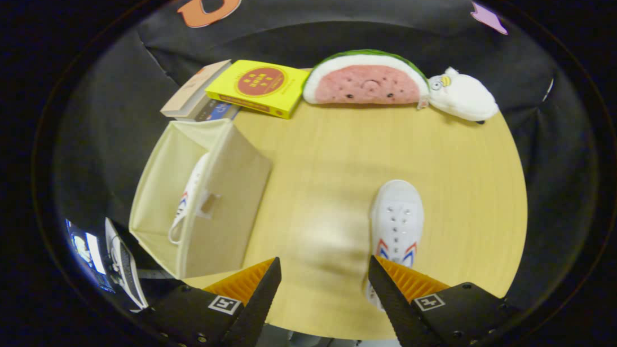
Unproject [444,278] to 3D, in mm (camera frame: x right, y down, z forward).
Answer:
(246, 224, 207)

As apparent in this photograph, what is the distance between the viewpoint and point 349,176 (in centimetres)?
35.1

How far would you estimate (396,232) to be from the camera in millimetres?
233

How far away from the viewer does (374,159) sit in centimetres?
35.8

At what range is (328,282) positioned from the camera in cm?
25.9

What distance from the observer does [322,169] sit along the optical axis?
0.370 metres

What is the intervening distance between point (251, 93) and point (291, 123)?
14.9 centimetres

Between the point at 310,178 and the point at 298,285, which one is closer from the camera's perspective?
the point at 298,285

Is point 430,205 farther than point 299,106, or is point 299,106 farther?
point 299,106

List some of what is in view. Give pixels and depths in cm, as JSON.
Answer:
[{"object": "white plush toy", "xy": [464, 95], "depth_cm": 26.7}, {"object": "desk", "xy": [328, 161], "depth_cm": 37.7}, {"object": "yellow book", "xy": [259, 87], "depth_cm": 42.6}, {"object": "watermelon plush", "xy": [365, 78], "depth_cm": 32.7}, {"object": "storage box", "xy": [201, 194], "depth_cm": 20.1}]

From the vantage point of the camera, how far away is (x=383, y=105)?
1.347ft

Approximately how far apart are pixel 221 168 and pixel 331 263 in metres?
0.247

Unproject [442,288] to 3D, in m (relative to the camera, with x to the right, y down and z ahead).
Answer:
(0.078, 0.080, 0.063)

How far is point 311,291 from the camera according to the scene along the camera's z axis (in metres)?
0.256

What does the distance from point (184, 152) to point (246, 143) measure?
0.712 ft

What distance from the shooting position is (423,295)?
63 mm

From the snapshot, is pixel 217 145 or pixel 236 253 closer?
pixel 217 145

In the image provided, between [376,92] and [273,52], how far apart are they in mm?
423
